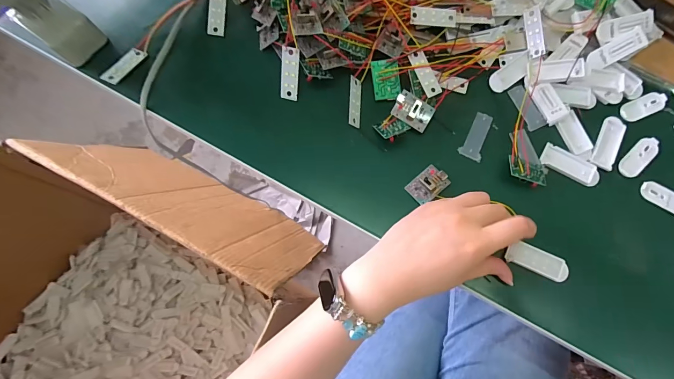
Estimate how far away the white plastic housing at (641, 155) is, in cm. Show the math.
Edges: (656, 139), (622, 175)
Real size ≈ 4.8 cm
Size in the image = sqrt((656 - 622)^2 + (175 - 139)^2) = 50 px
Focal length ≈ 340 px
Distance from the camera = focal length * real size / size in the image = 340 * 4.8 / 50 = 32.6 cm
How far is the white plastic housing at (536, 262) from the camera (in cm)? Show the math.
Edges: (506, 248), (569, 274)
Real size ≈ 6.0 cm
Size in the image = sqrt((569 - 506)^2 + (274 - 248)^2) = 68 px
Distance from the camera = focal length * real size / size in the image = 340 * 6.0 / 68 = 30.0 cm
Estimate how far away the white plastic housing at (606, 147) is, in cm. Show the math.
Edges: (617, 117), (599, 168)
Real size ≈ 5.2 cm
Size in the image = sqrt((617 - 599)^2 + (168 - 117)^2) = 54 px
Distance from the camera = focal length * real size / size in the image = 340 * 5.2 / 54 = 32.7 cm
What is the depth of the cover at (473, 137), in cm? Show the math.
Edges: (487, 114), (467, 158)
Real size ≈ 4.6 cm
Size in the image = sqrt((487 - 467)^2 + (158 - 114)^2) = 48 px
Distance from the camera = focal length * real size / size in the image = 340 * 4.6 / 48 = 32.6 cm
